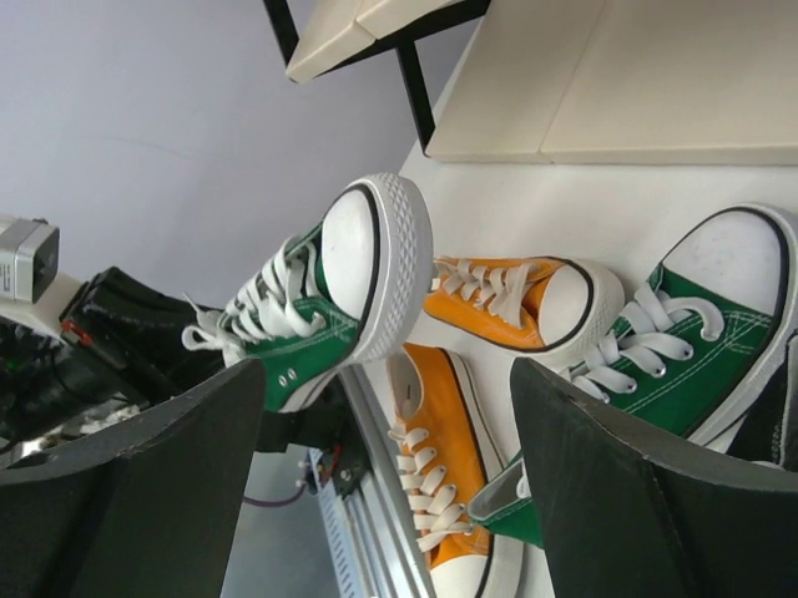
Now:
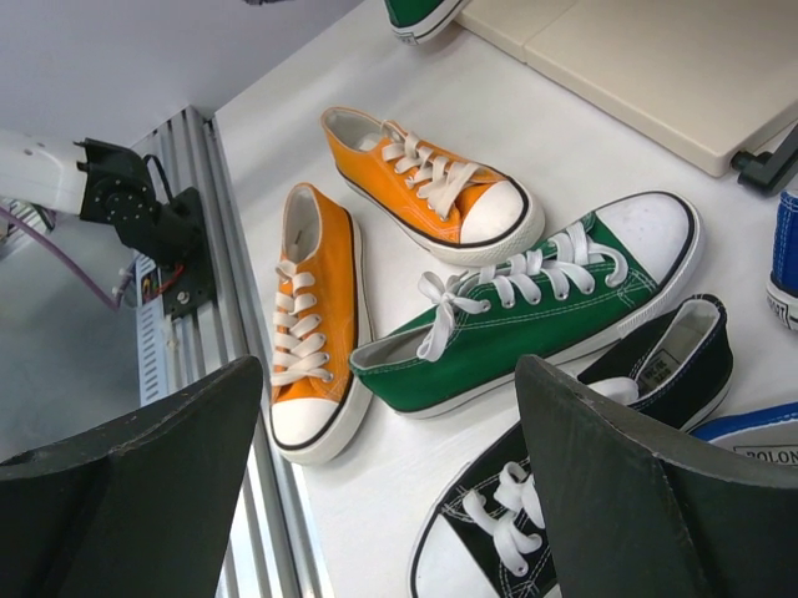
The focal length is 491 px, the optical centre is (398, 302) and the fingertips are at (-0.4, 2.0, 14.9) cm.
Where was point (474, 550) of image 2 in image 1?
out of view
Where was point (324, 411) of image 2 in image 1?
[476, 568]
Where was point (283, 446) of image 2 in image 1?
out of view
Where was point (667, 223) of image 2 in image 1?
[746, 242]
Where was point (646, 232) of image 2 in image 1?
[725, 263]
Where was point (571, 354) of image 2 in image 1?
[710, 431]
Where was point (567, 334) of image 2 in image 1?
[691, 411]
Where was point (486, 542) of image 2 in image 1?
out of view
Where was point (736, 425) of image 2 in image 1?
out of view
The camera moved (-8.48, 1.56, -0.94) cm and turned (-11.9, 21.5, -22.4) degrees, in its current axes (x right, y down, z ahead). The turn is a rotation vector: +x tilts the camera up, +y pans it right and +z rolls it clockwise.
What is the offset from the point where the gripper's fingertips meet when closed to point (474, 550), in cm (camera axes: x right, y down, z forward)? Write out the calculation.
Match in image 1: out of view, so can't triangulate
Depth by eye: about 28.5 cm
Right of the camera = (x - centre x) * depth / focal length = (474 - 398) * 28.5 / 491 = 4.4 cm
Down from the camera = (y - centre y) * depth / focal length = (550 - 302) * 28.5 / 491 = 14.4 cm
Offset = (right, down, depth) - fingertips = (4.4, 14.4, 28.5) - (-0.4, 2.0, 14.9) = (4.8, 12.4, 13.6) cm
Is that point where the fingertips would close? no
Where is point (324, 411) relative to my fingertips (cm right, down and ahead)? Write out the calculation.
Match in image 1: (476, 568)
Lens distortion: small
Corrected for the turn = (476, 568) rotated by (11.9, -21.5, 22.4) degrees = (210, 432)
Disparity in x = 210 - 324 = -114 px
Pixels from centre = 210 - 398 = -188 px
Depth = (focal length * move right - pixels from centre * move ahead) / disparity = (491 * (-8.48) - (-188) * (-0.94)) / (-114) = (-4163.68 - 176.72) / (-114) = -4340.4 / (-114) = 38.1 cm
Right of the camera = (x - centre x) * depth / focal length = (324 - 398) * 38.1 / 491 = -5.7 cm
Down from the camera = (y - centre y) * depth / focal length = (411 - 302) * 38.1 / 491 = 8.5 cm
Offset = (right, down, depth) - fingertips = (-5.7, 8.5, 38.1) - (-0.4, 2.0, 14.9) = (-5.3, 6.5, 23.2) cm
Is that point where the fingertips would close? no
